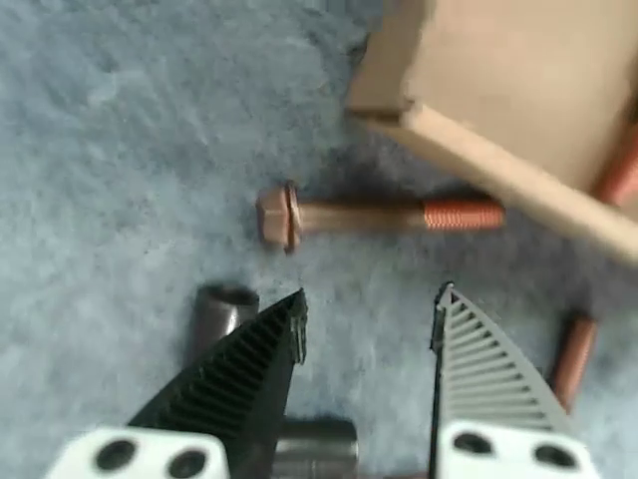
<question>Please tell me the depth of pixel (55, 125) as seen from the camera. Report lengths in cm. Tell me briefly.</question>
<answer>The distance from the camera to pixel (55, 125) is 11.8 centimeters.</answer>
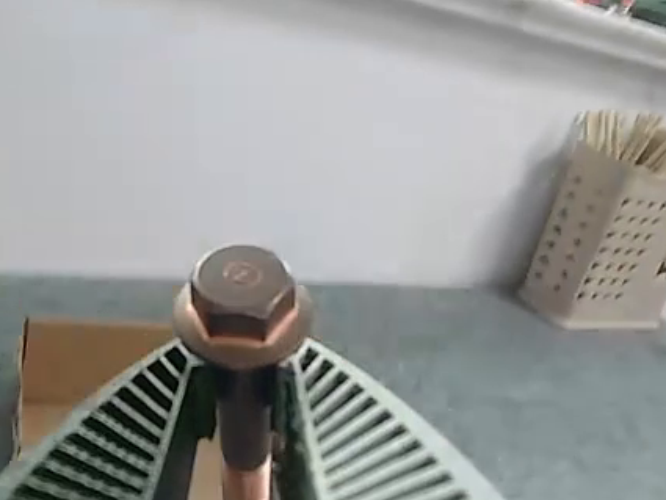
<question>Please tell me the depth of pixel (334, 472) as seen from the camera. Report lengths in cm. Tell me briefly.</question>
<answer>The distance from the camera to pixel (334, 472) is 9.2 centimeters.</answer>
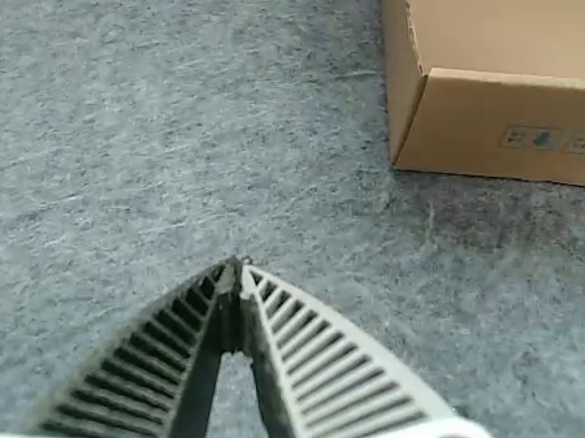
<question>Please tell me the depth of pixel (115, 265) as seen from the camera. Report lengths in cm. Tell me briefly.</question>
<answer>The distance from the camera to pixel (115, 265) is 20.0 centimeters.</answer>
